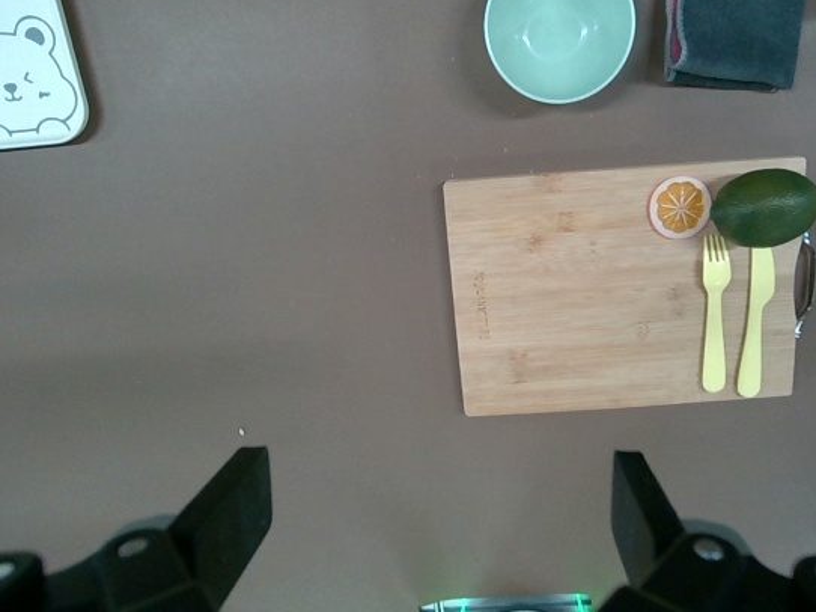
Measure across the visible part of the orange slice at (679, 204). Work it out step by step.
Physical size: about 5.7 cm
Edge pixels: (679, 177), (679, 238)
Apparent size = 238 - 177 = 61 px
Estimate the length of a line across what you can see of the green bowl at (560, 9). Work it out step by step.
Physical size: about 11.9 cm
Edge pixels: (485, 24), (634, 24)
Apparent size = 634 - 485 = 149 px
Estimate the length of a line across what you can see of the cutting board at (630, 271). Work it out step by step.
Physical size: about 23.8 cm
Edge pixels: (623, 169), (640, 405)
Apparent size = sqrt((640 - 623)^2 + (405 - 169)^2) = 237 px
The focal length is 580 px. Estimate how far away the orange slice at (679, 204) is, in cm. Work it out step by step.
Depth = focal length * physical size / apparent size = 580 * 5.7 / 61 = 54.2 cm
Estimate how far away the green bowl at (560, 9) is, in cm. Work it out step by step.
Depth = focal length * physical size / apparent size = 580 * 11.9 / 149 = 46.3 cm
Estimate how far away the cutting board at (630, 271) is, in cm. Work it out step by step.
Depth = focal length * physical size / apparent size = 580 * 23.8 / 237 = 58.2 cm
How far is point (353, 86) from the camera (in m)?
0.528
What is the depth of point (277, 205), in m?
0.556
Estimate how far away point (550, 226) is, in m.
0.541
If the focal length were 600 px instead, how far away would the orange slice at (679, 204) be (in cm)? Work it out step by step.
Depth = focal length * physical size / apparent size = 600 * 5.7 / 61 = 56.1 cm
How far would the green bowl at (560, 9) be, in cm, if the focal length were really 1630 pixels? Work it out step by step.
Depth = focal length * physical size / apparent size = 1630 * 11.9 / 149 = 130.2 cm
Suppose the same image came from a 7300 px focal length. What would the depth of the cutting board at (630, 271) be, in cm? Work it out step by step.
Depth = focal length * physical size / apparent size = 7300 * 23.8 / 237 = 733.1 cm
